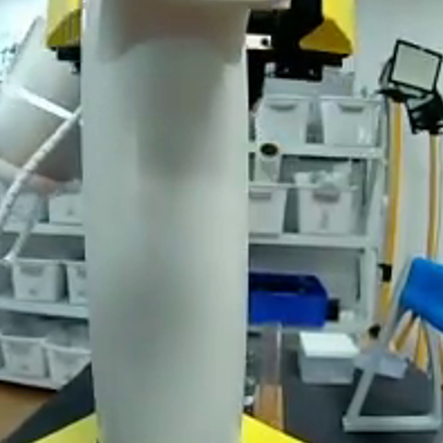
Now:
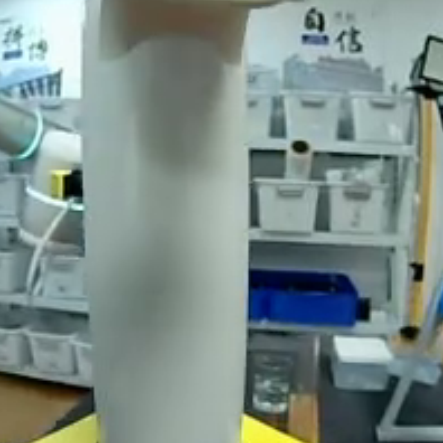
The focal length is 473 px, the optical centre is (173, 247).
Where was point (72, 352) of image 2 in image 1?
[44, 355]
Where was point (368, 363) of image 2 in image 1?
[334, 358]
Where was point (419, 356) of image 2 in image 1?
[383, 350]
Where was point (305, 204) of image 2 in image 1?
[274, 206]
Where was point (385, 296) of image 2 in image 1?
[354, 296]
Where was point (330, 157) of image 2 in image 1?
[298, 160]
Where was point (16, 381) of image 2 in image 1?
out of view
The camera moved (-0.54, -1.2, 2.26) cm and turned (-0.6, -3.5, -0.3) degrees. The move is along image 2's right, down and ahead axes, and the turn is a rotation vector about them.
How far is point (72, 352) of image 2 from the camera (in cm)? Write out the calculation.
Same point in image 1: (44, 355)
Lens distortion: too large to triangulate
Depth by eye ≈ 240.1 cm
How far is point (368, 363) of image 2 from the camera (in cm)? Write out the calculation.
Same point in image 1: (334, 358)
Lens distortion: too large to triangulate
Depth by eye ≈ 78.6 cm
